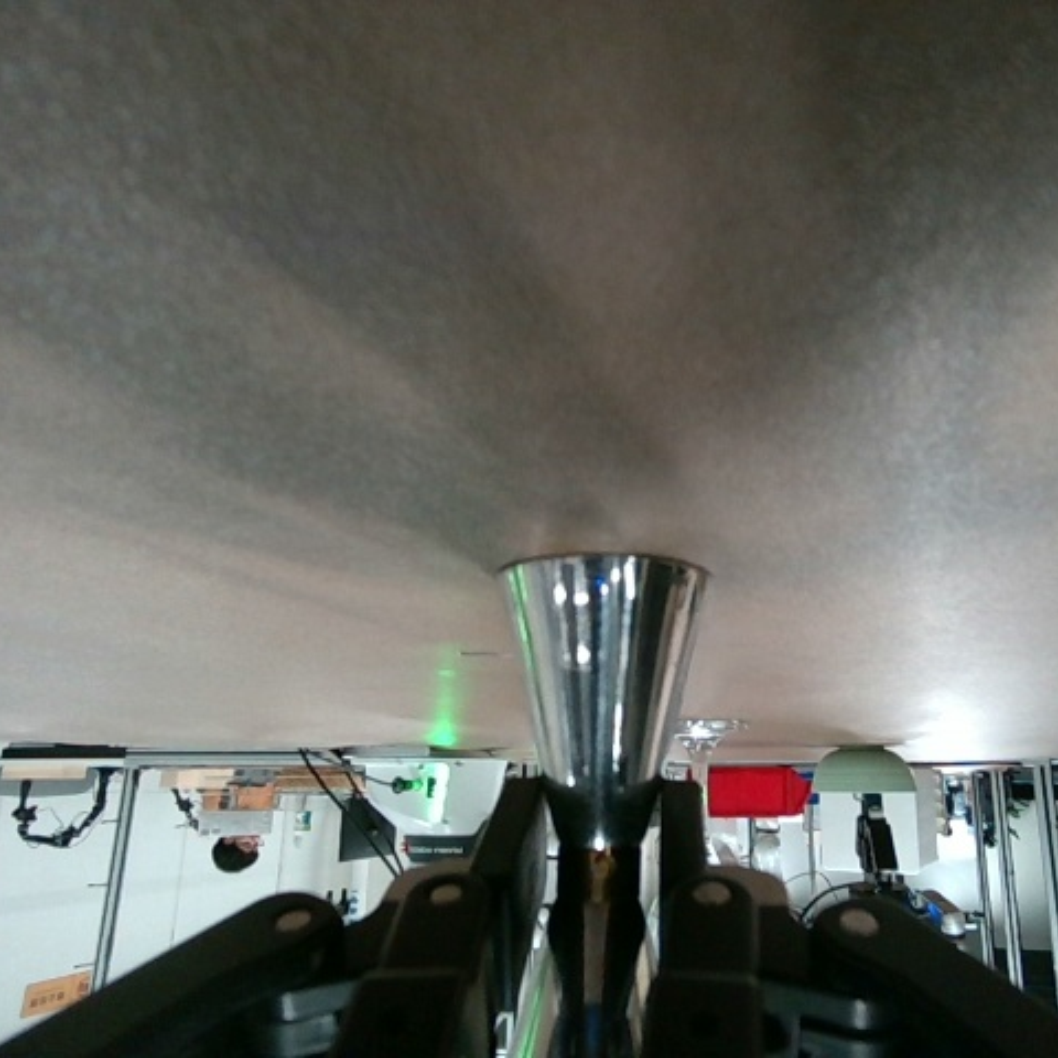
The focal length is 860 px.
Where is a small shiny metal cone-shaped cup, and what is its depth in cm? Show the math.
Pixel: (605, 622)
Edge pixels: (603, 554), (603, 847)
Span in the image = 847 - 554 = 293 px
Physical span ≈ 5.1 cm
Distance = focal length × physical span / span in the image = 860 × 5.1 / 293 = 15.0 cm
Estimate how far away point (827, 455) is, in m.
0.10
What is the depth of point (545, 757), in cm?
15.3
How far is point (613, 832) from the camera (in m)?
0.15
